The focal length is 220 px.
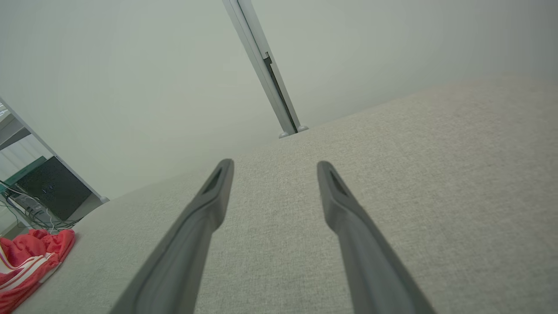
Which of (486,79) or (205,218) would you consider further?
(486,79)

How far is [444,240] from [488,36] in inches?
26.74

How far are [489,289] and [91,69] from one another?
102.6 centimetres

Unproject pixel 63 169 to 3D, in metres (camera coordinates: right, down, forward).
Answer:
(-1.855, 0.127, 1.770)

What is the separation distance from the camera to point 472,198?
0.596 feet

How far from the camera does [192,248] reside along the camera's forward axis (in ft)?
0.21

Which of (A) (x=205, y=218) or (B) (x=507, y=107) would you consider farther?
(B) (x=507, y=107)

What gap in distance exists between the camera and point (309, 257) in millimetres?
199

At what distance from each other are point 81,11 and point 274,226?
0.85 m

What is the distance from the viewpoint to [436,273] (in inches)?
5.95

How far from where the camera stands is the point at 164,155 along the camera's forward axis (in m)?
0.86

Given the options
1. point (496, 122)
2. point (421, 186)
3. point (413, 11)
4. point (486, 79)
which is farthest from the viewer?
point (413, 11)

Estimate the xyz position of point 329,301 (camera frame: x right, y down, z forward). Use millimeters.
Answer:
(40, 115, 164)

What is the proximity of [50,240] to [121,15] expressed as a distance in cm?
61.3

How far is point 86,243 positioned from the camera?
0.41 metres

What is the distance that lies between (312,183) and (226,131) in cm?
56.1

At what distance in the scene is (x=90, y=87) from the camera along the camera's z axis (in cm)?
73.1

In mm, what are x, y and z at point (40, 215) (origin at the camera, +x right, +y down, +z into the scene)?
(-1823, 462, 1540)

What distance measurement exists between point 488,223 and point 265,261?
0.636 ft

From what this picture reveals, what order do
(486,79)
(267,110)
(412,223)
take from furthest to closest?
(267,110) → (486,79) → (412,223)

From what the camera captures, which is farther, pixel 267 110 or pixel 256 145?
pixel 256 145

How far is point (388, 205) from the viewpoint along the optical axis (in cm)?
20.9

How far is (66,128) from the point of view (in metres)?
0.84
